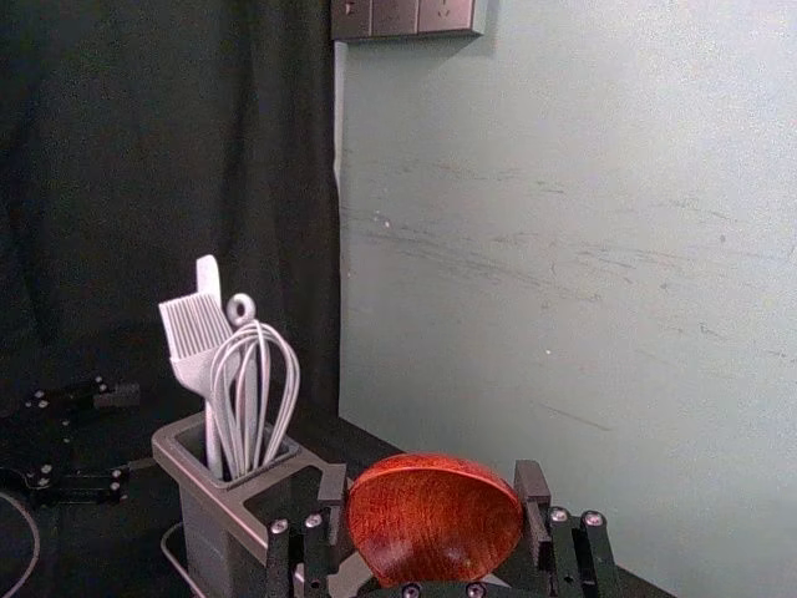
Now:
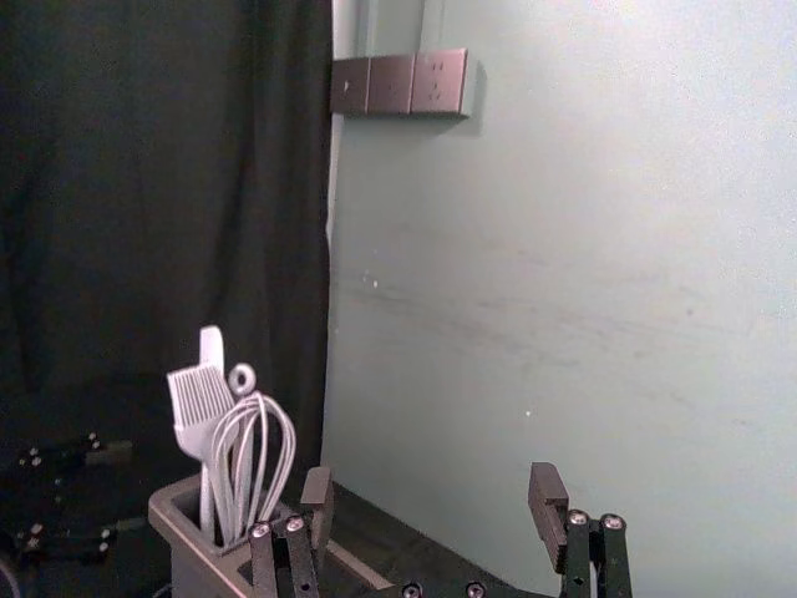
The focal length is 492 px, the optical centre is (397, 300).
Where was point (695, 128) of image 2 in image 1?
[738, 30]
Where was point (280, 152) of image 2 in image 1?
[282, 85]
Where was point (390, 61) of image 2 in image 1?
out of view
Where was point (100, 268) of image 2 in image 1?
[102, 214]
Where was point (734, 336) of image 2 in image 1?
[770, 263]
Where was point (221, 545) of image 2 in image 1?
[227, 480]
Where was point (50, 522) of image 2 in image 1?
[60, 462]
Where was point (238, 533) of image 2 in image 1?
[245, 469]
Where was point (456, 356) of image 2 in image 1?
[472, 295]
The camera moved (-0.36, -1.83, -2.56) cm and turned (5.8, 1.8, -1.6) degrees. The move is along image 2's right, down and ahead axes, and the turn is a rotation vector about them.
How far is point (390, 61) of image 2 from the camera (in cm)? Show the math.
Match in image 1: out of view, so can't triangulate
Depth by eye ≈ 76.7 cm
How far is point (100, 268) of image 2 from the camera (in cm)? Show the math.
Match in image 1: (102, 214)
Lens distortion: small
Corrected for the turn = (102, 214) rotated by (-5.8, -1.8, 1.6) degrees = (87, 255)
Parallax in x = 87 - 100 = -13 px
Pixels from centre = 87 - 397 = -310 px
Depth = (focal length × move right - pixels from centre × move ahead) / parallax = (492 × (-0.36) - (-310) × (-2.56)) / (-13) = (-177.12 - 793.6) / (-13) = -970.72 / (-13) = 74.7 cm
